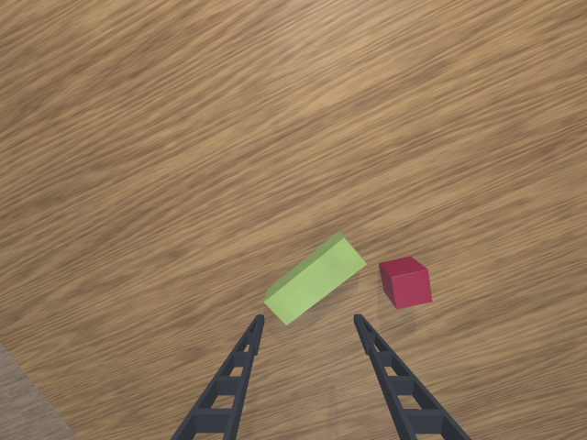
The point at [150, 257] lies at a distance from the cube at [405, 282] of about 256 millimeters.
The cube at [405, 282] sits 203 millimeters from the camera.
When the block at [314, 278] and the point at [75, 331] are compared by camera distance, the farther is the point at [75, 331].
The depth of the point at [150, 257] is 240 millimeters.
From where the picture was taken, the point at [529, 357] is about 253 millimeters away.
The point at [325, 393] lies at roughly 271 millimeters from the camera.
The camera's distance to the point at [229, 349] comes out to 261 millimeters.
